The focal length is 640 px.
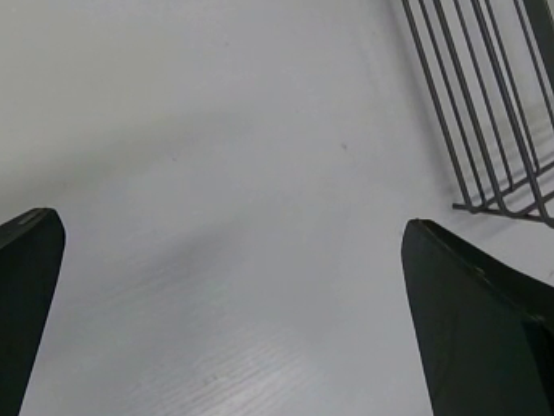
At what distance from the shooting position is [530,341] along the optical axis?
0.273 ft

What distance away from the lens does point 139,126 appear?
28.0 centimetres

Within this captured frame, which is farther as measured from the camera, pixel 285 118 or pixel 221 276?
pixel 285 118

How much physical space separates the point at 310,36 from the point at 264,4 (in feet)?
0.102

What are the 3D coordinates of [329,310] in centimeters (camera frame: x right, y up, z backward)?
(2.7, -5.2, -33.3)

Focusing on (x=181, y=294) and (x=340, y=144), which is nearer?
(x=181, y=294)

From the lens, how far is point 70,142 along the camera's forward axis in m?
0.263

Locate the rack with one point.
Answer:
(545,87)

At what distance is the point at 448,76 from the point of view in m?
0.397

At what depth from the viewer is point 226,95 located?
0.306 metres

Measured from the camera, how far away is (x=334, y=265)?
336mm

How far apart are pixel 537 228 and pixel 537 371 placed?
382 millimetres

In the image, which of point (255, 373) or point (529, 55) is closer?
point (255, 373)

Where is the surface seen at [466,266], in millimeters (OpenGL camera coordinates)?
(32, -10, -110)

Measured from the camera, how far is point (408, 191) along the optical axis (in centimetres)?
37.0

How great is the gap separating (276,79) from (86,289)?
14.1 cm

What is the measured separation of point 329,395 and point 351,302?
0.159 ft

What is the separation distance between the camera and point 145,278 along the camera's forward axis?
10.95 inches
